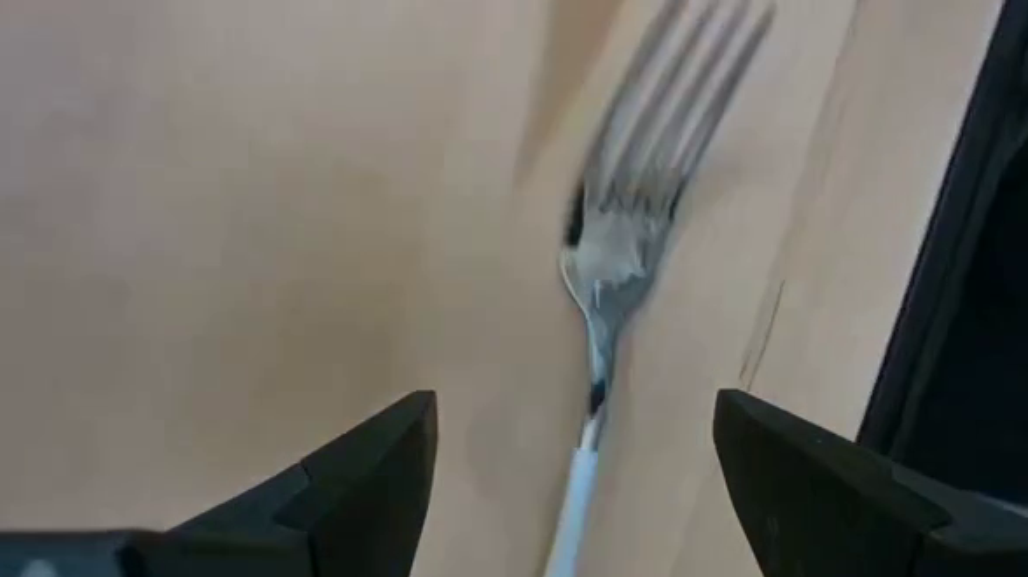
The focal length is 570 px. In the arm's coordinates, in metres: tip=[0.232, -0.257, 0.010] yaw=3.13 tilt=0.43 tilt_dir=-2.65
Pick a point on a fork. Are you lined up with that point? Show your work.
Fork: pixel (607, 278)
Spot straight below the gripper: (548, 394)
Error right in the image ≈ 0.015 m
Error up in the image ≈ 0.025 m
Image right, in the arm's axes = (cos(yaw), sin(yaw)) = (cos(3.13), sin(3.13)) = (-1.000, 0.012)
Image up, in the arm's axes = (-sin(yaw), cos(yaw)) = (-0.012, -1.000)
Move = error right * image right + error up * image up = 0.015 * (-1.000, 0.012) + 0.025 * (-0.012, -1.000) = (-0.015, -0.025) m
Goal = tip + move = (0.232, -0.257) + (-0.015, -0.025) = (0.217, -0.282) m
Distance to move = sqrt((-0.015)^2 + (-0.025)^2) = 0.029 m
Lined up (within 0.02 m)? 0.029 >= 0.02, so no
